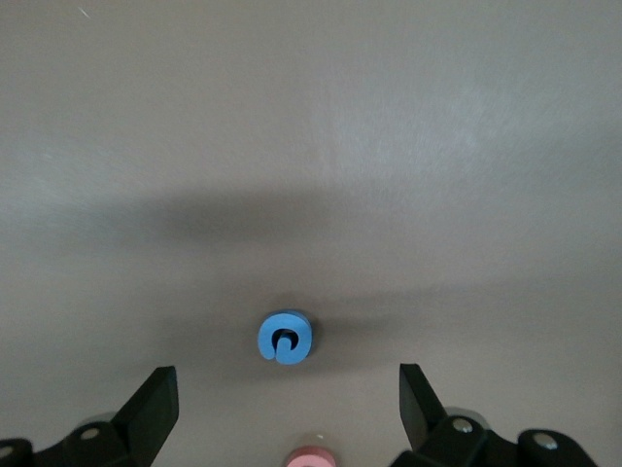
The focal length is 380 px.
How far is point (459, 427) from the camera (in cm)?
10.2
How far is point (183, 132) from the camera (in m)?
0.211
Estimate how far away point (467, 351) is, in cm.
22.3
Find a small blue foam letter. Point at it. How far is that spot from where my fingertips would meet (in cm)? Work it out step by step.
Where the fingertips would meet: at (288, 372), depth ≈ 16.4 cm
Small blue foam letter: at (283, 338), depth ≈ 21.5 cm
Ahead = object depth − fingertip depth = 21.5 − 16.4 = 5.1 cm
Right of the fingertips ≈ -0.6 cm
Down from the fingertips ≈ -0.1 cm
Straight-line distance = √(ahead² + right² + down²) = √(5.1² + (-0.6)² + (-0.1)²) = 5.1 cm
